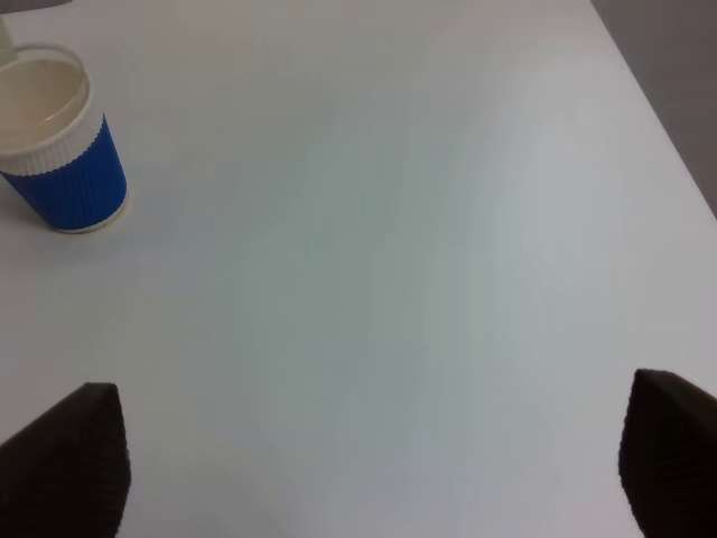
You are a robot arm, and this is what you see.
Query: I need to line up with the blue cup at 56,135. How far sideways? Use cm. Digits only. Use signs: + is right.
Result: -16.7
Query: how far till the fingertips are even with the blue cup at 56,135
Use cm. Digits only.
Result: 27.4
